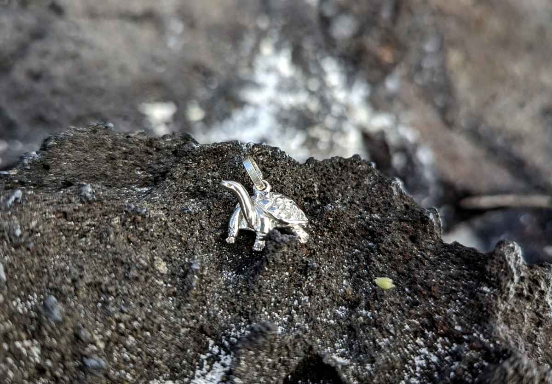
Operator: What distance is the spot at pixel x=304, y=188 from the camera at?
Robot: 12.2 cm
Operator: What distance is the tortoise pendant front leg at x=233, y=226 from the camera at?
Robot: 11.5 cm
Operator: What distance is the silver tortoise pendant from the camera at?
Robot: 11.5 cm
Operator: What distance is the pendant bail from the camera at?
Robot: 11.6 cm
Operator: What distance is the spot at pixel x=170, y=242 from the camera at?
Robot: 11.2 cm
